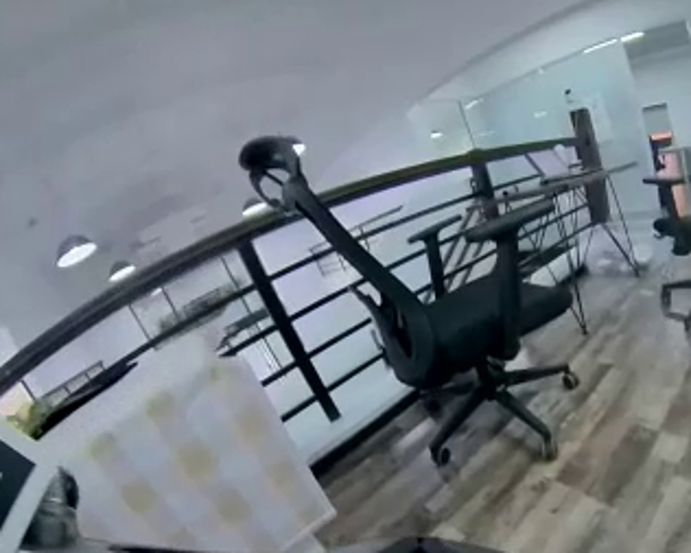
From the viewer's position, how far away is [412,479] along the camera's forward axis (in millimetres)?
977

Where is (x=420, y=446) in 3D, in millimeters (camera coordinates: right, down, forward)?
(276, 649, 1126)

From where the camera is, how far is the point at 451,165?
5.842 feet

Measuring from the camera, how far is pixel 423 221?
177.1cm

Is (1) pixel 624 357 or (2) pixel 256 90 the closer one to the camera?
(1) pixel 624 357

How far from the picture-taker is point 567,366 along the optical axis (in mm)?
1052

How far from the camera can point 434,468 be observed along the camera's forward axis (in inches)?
38.56

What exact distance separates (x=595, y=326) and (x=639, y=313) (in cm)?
26.4

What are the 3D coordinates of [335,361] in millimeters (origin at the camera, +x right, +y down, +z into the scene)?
(-52, 382, 1487)

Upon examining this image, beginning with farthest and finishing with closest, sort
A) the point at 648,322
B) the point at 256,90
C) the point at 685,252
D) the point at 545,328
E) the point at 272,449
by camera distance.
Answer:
1. the point at 256,90
2. the point at 545,328
3. the point at 648,322
4. the point at 685,252
5. the point at 272,449

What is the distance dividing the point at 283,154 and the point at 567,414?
1.200 metres

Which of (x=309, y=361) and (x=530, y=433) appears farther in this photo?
(x=309, y=361)

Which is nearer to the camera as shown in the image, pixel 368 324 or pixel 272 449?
pixel 272 449

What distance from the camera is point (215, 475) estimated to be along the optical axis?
31.2 cm

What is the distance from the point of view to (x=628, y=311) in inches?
53.86

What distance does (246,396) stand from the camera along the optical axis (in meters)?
0.337

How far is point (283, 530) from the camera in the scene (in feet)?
1.082

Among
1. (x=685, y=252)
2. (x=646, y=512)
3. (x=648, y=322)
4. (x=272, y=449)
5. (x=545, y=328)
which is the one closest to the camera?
(x=272, y=449)

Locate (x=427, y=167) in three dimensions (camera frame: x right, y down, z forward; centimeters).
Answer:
(40.0, -57.5, 170.9)

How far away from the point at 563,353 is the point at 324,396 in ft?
3.744

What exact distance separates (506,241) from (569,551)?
789mm

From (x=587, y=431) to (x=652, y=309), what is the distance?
103.1cm

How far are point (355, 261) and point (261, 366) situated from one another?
76.6cm
